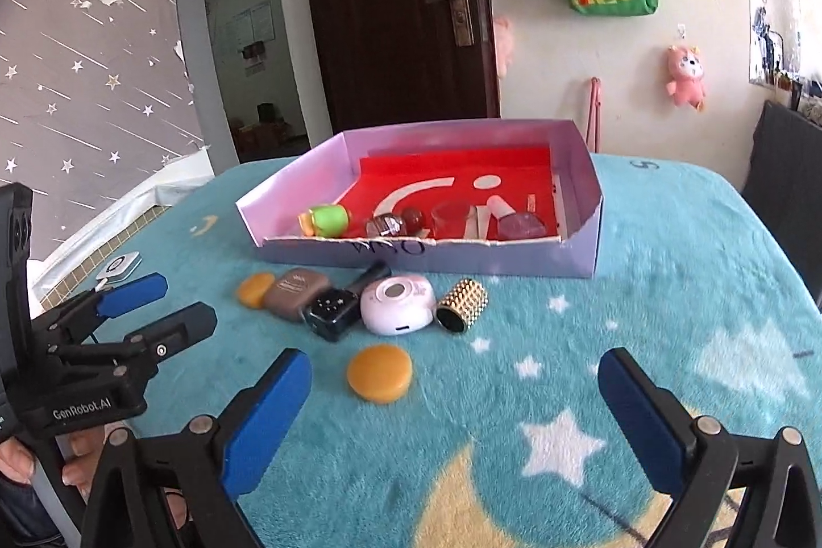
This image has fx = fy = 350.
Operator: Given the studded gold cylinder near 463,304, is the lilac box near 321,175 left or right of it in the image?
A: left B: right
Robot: A
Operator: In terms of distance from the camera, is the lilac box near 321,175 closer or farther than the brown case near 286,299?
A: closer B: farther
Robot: B
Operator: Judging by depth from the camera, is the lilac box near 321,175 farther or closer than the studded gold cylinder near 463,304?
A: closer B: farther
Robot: B
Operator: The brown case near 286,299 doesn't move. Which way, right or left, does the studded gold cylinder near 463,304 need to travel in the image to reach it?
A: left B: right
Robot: A
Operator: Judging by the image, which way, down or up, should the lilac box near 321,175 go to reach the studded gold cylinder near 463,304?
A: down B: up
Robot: A
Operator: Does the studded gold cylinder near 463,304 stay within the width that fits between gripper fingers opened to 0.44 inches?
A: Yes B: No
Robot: B
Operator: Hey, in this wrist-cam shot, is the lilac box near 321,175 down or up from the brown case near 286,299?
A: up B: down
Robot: A
